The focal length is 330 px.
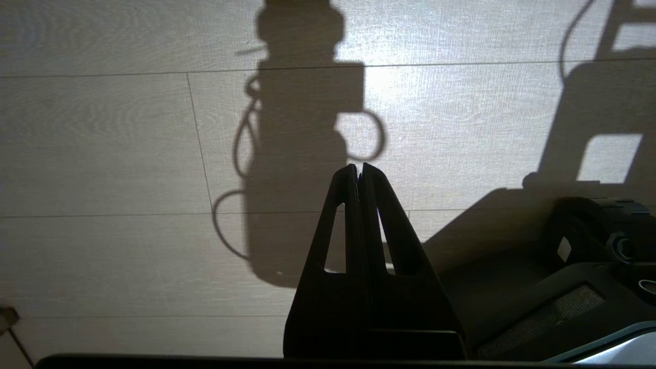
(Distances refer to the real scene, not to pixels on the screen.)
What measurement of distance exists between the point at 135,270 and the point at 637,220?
26.68 inches

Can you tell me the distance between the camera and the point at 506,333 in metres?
0.306

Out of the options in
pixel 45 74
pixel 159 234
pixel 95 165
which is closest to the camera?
pixel 45 74

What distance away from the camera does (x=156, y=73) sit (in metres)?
0.412

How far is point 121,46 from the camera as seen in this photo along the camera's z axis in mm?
401

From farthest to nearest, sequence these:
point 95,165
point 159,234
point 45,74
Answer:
1. point 159,234
2. point 95,165
3. point 45,74

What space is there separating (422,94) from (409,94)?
0.016 meters

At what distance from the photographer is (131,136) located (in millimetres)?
444

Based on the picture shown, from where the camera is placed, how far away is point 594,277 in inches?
11.24

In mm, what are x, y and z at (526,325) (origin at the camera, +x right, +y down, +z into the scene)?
(176, 122, 297)

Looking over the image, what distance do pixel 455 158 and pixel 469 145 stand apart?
0.93 inches

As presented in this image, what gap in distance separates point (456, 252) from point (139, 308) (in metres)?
0.531

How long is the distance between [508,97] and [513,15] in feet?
0.302

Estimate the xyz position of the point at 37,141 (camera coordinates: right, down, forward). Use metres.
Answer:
(-0.398, -0.064, 0.454)

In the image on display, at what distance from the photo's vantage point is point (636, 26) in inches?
14.96

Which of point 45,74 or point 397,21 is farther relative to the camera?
point 45,74

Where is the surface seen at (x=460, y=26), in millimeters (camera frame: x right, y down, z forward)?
(153, -186, 385)

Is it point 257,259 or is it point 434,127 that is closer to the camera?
point 434,127

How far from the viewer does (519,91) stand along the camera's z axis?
41.1 centimetres

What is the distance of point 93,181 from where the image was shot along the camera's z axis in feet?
1.555

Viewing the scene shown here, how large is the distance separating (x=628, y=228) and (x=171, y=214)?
56.9 cm

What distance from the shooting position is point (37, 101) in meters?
0.431

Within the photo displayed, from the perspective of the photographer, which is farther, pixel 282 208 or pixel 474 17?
pixel 282 208
